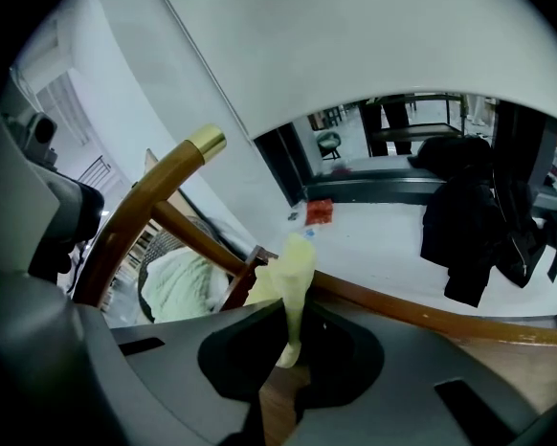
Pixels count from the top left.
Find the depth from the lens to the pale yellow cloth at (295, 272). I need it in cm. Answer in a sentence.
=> The picture puts the pale yellow cloth at (295, 272) at a depth of 10.7 centimetres.
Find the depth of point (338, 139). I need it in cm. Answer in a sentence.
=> The picture puts point (338, 139) at a depth of 101.9 centimetres.
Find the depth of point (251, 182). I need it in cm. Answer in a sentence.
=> The picture puts point (251, 182) at a depth of 51.7 centimetres.
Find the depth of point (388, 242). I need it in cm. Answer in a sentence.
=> The picture puts point (388, 242) at a depth of 35.3 centimetres.
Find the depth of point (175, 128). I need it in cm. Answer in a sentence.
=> The picture puts point (175, 128) at a depth of 31.1 centimetres.
